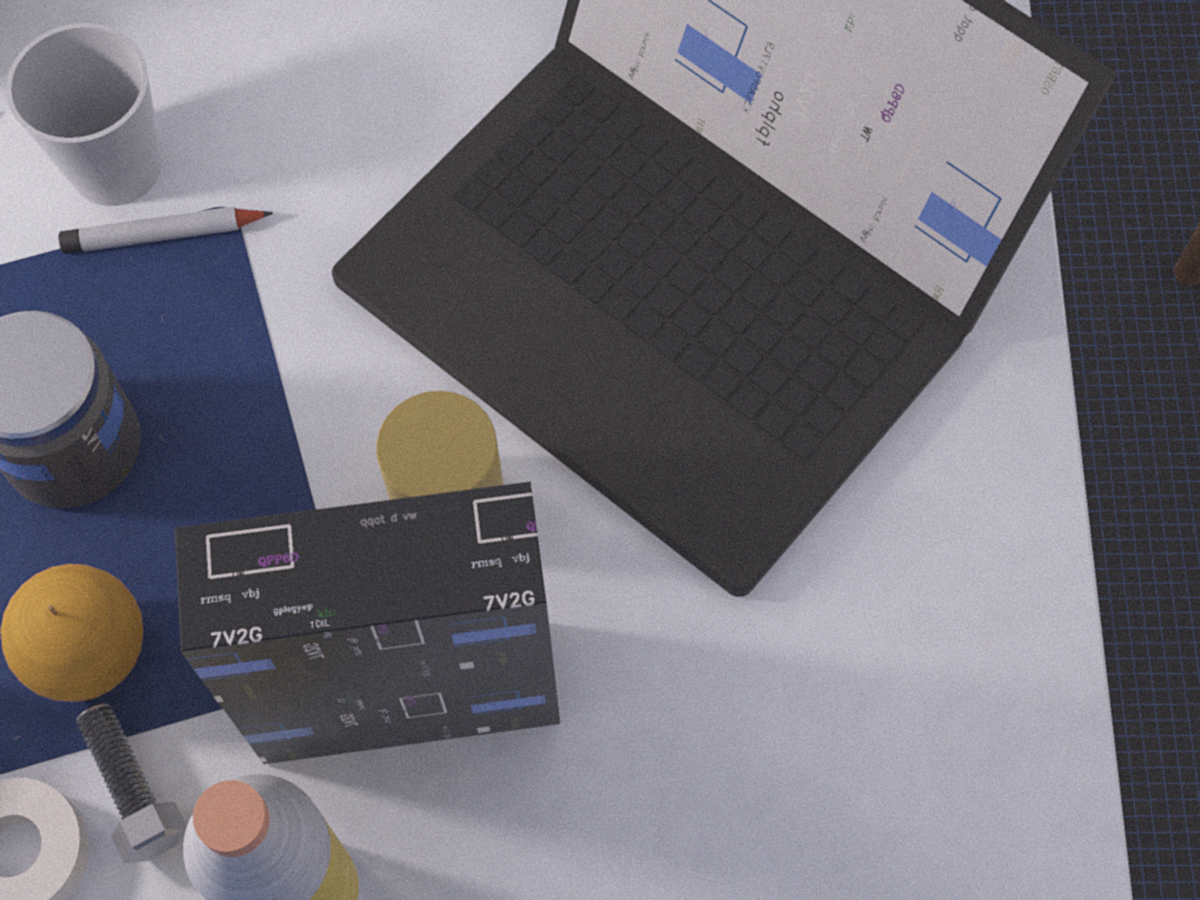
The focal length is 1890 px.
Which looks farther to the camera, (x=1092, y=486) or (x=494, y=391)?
(x=1092, y=486)

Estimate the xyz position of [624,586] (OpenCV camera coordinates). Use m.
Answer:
(0.013, 0.075, 1.034)

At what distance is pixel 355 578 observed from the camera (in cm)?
81.9

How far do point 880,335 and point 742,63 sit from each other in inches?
6.83

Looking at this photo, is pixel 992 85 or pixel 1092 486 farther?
pixel 1092 486

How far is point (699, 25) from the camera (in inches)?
42.52

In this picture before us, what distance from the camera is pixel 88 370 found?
978 millimetres

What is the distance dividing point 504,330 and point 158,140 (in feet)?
0.788

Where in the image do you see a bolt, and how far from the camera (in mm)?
(129,790), 968 mm

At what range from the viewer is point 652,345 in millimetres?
1076

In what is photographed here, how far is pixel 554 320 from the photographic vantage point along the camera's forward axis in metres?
1.084

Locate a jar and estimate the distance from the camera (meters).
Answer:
[61, 413], 0.969 meters

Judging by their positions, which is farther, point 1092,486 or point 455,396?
point 1092,486

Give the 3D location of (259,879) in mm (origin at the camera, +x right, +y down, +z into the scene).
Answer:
(-147, 186, 817)

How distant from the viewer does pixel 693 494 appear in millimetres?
1041

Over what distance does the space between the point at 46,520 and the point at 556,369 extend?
0.296 metres

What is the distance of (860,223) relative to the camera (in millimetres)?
1082

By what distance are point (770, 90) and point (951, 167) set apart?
4.62 inches

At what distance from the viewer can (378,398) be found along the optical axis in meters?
1.079
